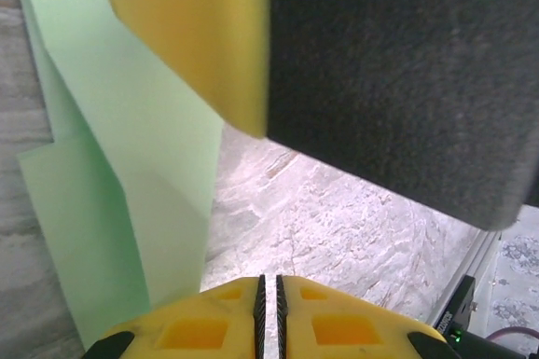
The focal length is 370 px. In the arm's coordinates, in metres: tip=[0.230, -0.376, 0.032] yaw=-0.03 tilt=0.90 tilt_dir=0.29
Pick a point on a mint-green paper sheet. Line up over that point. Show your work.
Mint-green paper sheet: at (133, 152)
Going straight down, the gripper lands at: (219, 271)
Error right in the image ≈ -0.025 m
Error up in the image ≈ 0.038 m
Image right, in the arm's axes = (cos(yaw), sin(yaw)) = (cos(-0.03), sin(-0.03)) = (1.000, -0.030)
Image up, in the arm's axes = (-sin(yaw), cos(yaw)) = (0.030, 1.000)
Move = error right × image right + error up × image up = -0.025 × (1.000, -0.030) + 0.038 × (0.030, 1.000) = (-0.024, 0.039) m
Goal = tip + move = (0.230, -0.376) + (-0.024, 0.039) = (0.206, -0.337) m
Distance to move = √((-0.024)² + 0.039²) = 0.046 m
Already lined up (within 0.02 m)? 0.046 ≥ 0.02, so no
